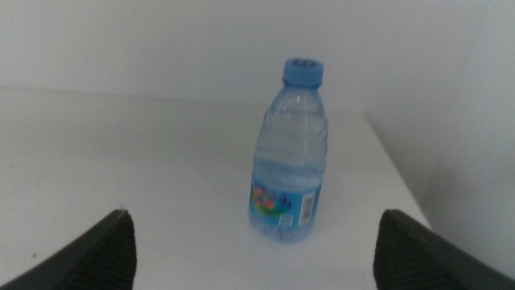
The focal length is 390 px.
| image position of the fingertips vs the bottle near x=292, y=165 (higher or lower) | Lower. |
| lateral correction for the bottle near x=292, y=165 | Right. |
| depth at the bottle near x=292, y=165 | 33.5 centimetres. |
